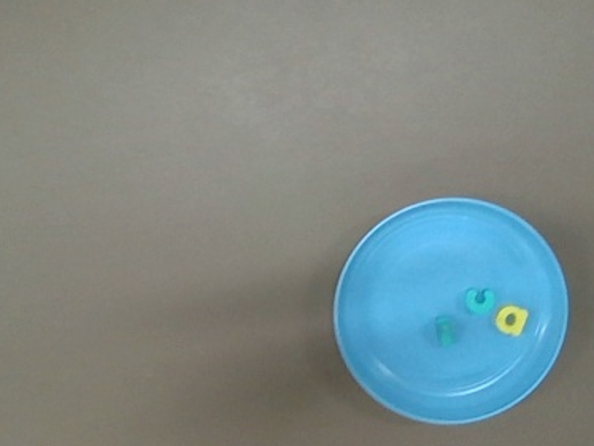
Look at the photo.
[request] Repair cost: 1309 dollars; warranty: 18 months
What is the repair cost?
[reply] 1309 dollars
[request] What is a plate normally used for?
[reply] Holding or serving food
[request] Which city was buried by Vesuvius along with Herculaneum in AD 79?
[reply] Pompeii was buried along with Herculaneum by the eruption of Vesuvius in AD 79.
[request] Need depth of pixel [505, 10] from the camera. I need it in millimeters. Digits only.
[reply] 517
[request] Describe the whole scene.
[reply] A round blue plate sits on a plain grey-brown surface, toward the lower right of the view. Three small pieces rest on it: two green ones and a yellow one shaped like a letter "a". The rest of the surface is empty, with soft shadows around the plate.
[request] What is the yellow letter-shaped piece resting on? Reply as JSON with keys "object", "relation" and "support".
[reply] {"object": "yellow letter-shaped piece", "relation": "on", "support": "blue plate"}
